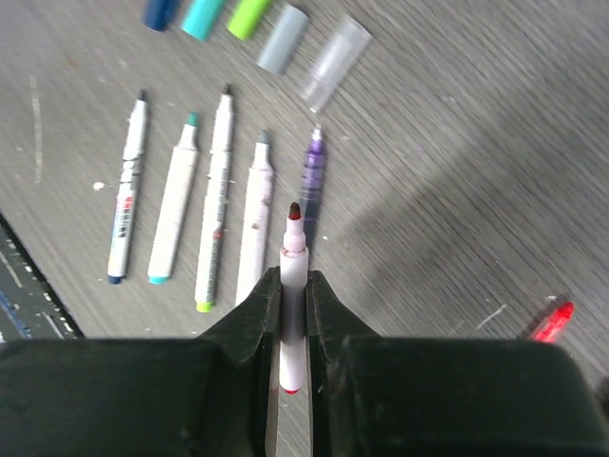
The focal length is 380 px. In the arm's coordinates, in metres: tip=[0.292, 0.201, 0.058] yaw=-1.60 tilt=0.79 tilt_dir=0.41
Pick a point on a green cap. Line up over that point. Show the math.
Green cap: pixel (244, 30)
Where the gripper would land: (333, 251)
Offset right in the picture ≈ -0.043 m
Offset up in the picture ≈ 0.110 m
Picture right, in the arm's axes = (cos(yaw), sin(yaw)) = (cos(-1.60), sin(-1.60)) = (-0.029, -1.000)
Picture up, in the arm's axes = (-sin(yaw), cos(yaw)) = (1.000, -0.029)
Move = offset right × picture right + offset up × picture up = -0.043 × (-0.029, -1.000) + 0.110 × (1.000, -0.029) = (0.111, 0.040) m
Goal = tip + move = (0.292, 0.201) + (0.111, 0.040) = (0.403, 0.241) m
Length of the move = √(0.111² + 0.040²) = 0.118 m
Lined up before moving (within 0.02 m)? 0.118 ≥ 0.02, so no
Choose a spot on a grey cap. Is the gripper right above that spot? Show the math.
Grey cap: pixel (282, 43)
Where the gripper would land: (333, 251)
Offset right in the picture ≈ -0.022 m
Offset up in the picture ≈ 0.100 m
Picture right, in the arm's axes = (cos(yaw), sin(yaw)) = (cos(-1.60), sin(-1.60)) = (-0.029, -1.000)
Picture up, in the arm's axes = (-sin(yaw), cos(yaw)) = (1.000, -0.029)
Move = offset right × picture right + offset up × picture up = -0.022 × (-0.029, -1.000) + 0.100 × (1.000, -0.029) = (0.101, 0.019) m
Goal = tip + move = (0.292, 0.201) + (0.101, 0.019) = (0.393, 0.220) m
Length of the move = √(0.101² + 0.019²) = 0.103 m
Lined up (within 0.02 m)? 0.103 ≥ 0.02, so no
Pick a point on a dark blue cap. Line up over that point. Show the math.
Dark blue cap: pixel (157, 18)
Where the gripper would land: (333, 251)
Offset right in the picture ≈ -0.099 m
Offset up in the picture ≈ 0.124 m
Picture right, in the arm's axes = (cos(yaw), sin(yaw)) = (cos(-1.60), sin(-1.60)) = (-0.029, -1.000)
Picture up, in the arm's axes = (-sin(yaw), cos(yaw)) = (1.000, -0.029)
Move = offset right × picture right + offset up × picture up = -0.099 × (-0.029, -1.000) + 0.124 × (1.000, -0.029) = (0.127, 0.095) m
Goal = tip + move = (0.292, 0.201) + (0.127, 0.095) = (0.419, 0.296) m
Length of the move = √(0.127² + 0.095²) = 0.159 m
Lined up before moving (within 0.02 m)? 0.159 ≥ 0.02, so no
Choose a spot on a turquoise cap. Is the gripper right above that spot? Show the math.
Turquoise cap: pixel (197, 24)
Where the gripper would land: (333, 251)
Offset right in the picture ≈ -0.071 m
Offset up in the picture ≈ 0.117 m
Picture right, in the arm's axes = (cos(yaw), sin(yaw)) = (cos(-1.60), sin(-1.60)) = (-0.029, -1.000)
Picture up, in the arm's axes = (-sin(yaw), cos(yaw)) = (1.000, -0.029)
Move = offset right × picture right + offset up × picture up = -0.071 × (-0.029, -1.000) + 0.117 × (1.000, -0.029) = (0.119, 0.068) m
Goal = tip + move = (0.292, 0.201) + (0.119, 0.068) = (0.411, 0.269) m
Length of the move = √(0.119² + 0.068²) = 0.137 m
Lined up (within 0.02 m)? 0.137 ≥ 0.02, so no
